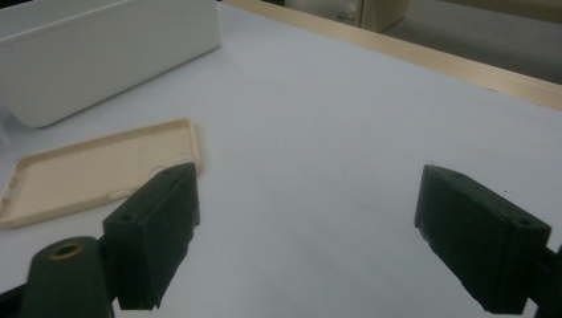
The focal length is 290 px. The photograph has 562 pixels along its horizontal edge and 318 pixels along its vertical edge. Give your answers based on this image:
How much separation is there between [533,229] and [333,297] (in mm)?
138

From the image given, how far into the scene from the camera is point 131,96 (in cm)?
34.6

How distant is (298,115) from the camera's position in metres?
0.303

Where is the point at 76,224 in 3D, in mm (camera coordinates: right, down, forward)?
(-161, 51, 225)

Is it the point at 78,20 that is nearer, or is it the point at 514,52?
the point at 78,20

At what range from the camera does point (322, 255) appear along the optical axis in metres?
0.198

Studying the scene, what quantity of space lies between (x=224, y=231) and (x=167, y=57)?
0.261 meters

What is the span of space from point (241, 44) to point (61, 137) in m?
0.258

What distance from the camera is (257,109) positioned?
314 millimetres

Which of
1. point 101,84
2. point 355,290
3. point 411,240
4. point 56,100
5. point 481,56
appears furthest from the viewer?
point 481,56

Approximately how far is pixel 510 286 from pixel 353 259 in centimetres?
13.3

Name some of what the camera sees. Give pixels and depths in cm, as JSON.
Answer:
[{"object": "beige case", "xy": [85, 174], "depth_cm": 25.9}, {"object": "white bin", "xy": [100, 45], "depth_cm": 30.5}]

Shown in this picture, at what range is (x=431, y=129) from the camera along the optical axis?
0.911ft

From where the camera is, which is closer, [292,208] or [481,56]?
[292,208]

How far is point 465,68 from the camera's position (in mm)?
384

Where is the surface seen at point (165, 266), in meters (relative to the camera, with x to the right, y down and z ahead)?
(-0.030, 0.028, 0.075)

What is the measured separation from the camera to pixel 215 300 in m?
0.181

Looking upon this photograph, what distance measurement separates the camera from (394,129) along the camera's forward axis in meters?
0.281
